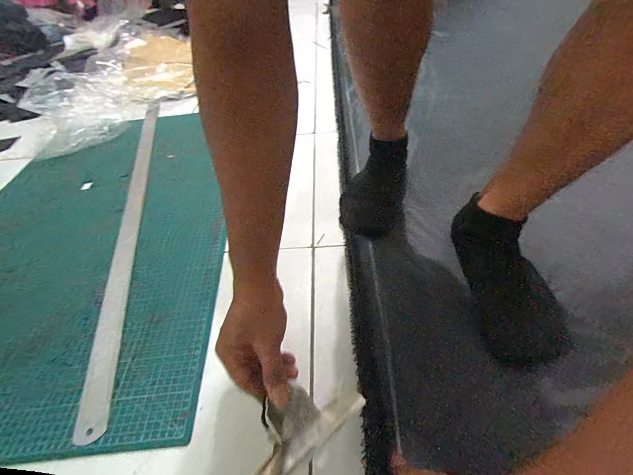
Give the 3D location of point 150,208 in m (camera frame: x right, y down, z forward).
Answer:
(-0.355, -0.061, 0.633)

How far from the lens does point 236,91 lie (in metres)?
0.27

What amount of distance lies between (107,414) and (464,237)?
0.55 m

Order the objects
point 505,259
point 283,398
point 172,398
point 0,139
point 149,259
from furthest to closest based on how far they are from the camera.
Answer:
point 0,139 → point 149,259 → point 505,259 → point 172,398 → point 283,398

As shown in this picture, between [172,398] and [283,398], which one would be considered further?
[172,398]

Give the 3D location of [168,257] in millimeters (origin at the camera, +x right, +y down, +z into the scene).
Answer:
(-271, 36, 542)

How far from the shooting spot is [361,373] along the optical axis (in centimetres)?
37.2

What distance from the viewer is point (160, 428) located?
1.168 ft

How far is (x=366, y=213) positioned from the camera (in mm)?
576

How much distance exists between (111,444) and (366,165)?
0.58m

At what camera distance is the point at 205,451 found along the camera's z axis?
33.9 cm

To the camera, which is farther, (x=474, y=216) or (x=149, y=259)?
(x=149, y=259)

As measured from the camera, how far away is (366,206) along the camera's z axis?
22.93 inches

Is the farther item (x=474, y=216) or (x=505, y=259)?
(x=474, y=216)

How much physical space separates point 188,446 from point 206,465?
3.0 centimetres

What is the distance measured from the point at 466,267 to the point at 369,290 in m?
0.15

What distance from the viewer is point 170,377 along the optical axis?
39.5cm

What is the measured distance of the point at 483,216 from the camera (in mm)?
459

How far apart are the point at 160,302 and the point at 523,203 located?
0.55 metres

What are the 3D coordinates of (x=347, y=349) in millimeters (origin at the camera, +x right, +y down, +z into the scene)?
(43, 154, 409)

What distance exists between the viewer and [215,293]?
1.575 feet

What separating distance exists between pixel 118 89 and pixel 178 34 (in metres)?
0.82

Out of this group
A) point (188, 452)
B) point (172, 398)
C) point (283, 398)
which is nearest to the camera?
point (283, 398)
